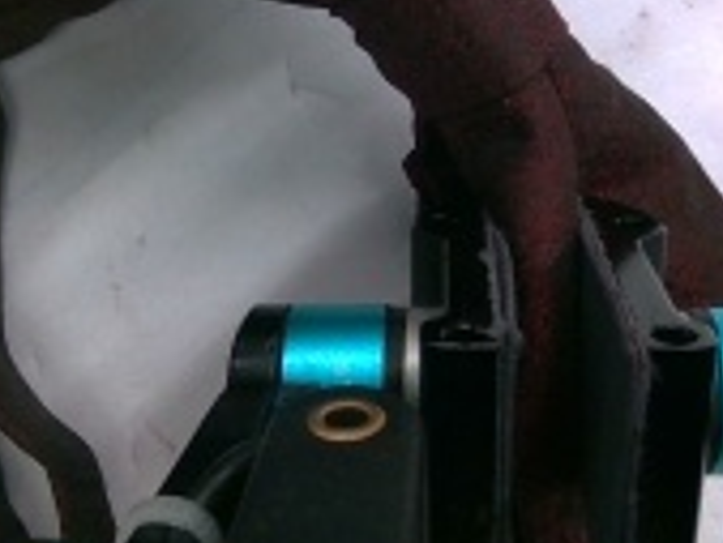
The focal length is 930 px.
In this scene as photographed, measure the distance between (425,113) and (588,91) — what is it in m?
0.015

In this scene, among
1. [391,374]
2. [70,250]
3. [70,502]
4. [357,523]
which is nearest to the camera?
[357,523]

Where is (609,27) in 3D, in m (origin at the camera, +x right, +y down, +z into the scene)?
(0.034, -0.033, 0.123)

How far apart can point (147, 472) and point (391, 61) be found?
6.5 cm

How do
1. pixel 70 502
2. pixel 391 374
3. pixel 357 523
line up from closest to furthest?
pixel 357 523, pixel 391 374, pixel 70 502

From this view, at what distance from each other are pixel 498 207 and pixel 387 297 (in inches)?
1.59

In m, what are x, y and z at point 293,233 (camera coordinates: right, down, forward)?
(-0.009, -0.005, 0.122)

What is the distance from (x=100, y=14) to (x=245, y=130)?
25 millimetres

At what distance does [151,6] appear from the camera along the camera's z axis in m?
0.124

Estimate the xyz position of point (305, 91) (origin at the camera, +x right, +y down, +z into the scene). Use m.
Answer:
(-0.007, -0.024, 0.123)

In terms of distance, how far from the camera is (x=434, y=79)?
3.04 inches

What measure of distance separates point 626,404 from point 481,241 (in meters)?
0.020

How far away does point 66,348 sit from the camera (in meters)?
0.121

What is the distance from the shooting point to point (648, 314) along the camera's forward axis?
0.254 feet

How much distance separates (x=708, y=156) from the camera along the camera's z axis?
0.399 ft

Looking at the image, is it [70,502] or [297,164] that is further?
[297,164]

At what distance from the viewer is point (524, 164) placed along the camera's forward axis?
0.079 metres

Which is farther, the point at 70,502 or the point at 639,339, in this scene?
the point at 70,502

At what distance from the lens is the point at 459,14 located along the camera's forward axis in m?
0.074

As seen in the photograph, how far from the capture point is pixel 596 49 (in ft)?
0.402

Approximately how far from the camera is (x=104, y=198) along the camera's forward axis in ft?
0.402

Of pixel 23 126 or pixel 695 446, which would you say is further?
pixel 23 126

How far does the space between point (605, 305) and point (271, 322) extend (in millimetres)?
29
